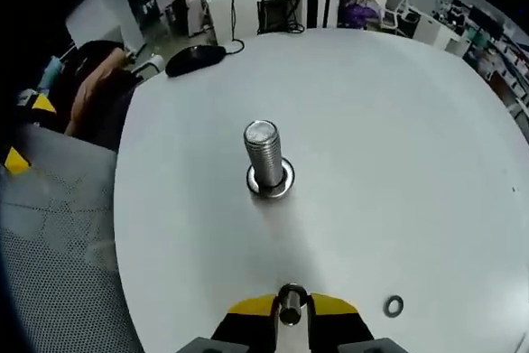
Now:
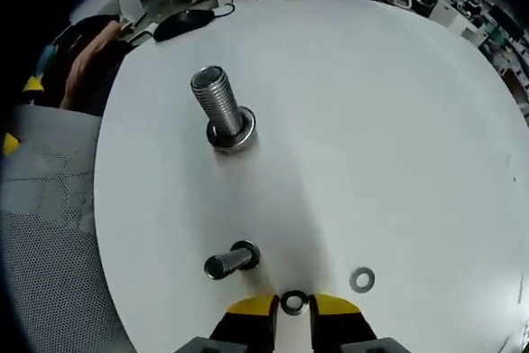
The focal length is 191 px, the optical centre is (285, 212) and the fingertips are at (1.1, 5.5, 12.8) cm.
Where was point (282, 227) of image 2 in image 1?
[319, 267]
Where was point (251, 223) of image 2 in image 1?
[289, 265]
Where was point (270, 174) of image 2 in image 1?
[307, 221]
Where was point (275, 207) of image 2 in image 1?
[313, 250]
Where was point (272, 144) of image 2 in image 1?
[306, 192]
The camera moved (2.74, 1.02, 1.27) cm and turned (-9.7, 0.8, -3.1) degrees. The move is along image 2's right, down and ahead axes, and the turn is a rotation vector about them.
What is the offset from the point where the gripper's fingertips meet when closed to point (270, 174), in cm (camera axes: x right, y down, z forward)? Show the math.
In image 1: (307, 221)
Lens distortion: small
With the camera's turn undone = (307, 221) rotated by (9.7, -0.8, 3.1) degrees = (305, 190)
Parallax in x = 305 − 270 = 35 px
Pixels from centre = 305 − 285 = 20 px
Depth = (focal length × move right − pixels from centre × move ahead) / parallax = (191 × 2.74 − 20 × 1.27) / 35 = (523.34 − 25.4) / 35 = 497.94 / 35 = 14.2 cm
Right of the camera = (x − centre x) × depth / focal length = (270 − 285) × 14.2 / 191 = -1.1 cm
Down from the camera = (y − centre y) × depth / focal length = (174 − 212) × 14.2 / 191 = -2.8 cm
Offset = (right, down, depth) − fingertips = (-1.1, -2.8, 14.2) − (1.1, 5.5, 12.8) = (-2.2, -8.3, 1.4) cm
Between the fingers? no
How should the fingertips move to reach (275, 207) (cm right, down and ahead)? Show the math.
In image 1: (313, 250)
Lens distortion: small
With the camera's turn undone = (313, 250) rotated by (9.7, -0.8, 3.1) degrees = (309, 218)
Parallax in x = 309 − 275 = 34 px
Pixels from centre = 309 − 285 = 24 px
Depth = (focal length × move right − pixels from centre × move ahead) / parallax = (191 × 2.74 − 24 × 1.27) / 34 = (523.34 − 30.48) / 34 = 492.86 / 34 = 14.5 cm
Right of the camera = (x − centre x) × depth / focal length = (275 − 285) × 14.5 / 191 = -0.8 cm
Down from the camera = (y − centre y) × depth / focal length = (207 − 212) × 14.5 / 191 = -0.4 cm
Offset = (right, down, depth) − fingertips = (-0.8, -0.4, 14.5) − (1.1, 5.5, 12.8) = (-1.9, -5.9, 1.7) cm
Between the fingers? no
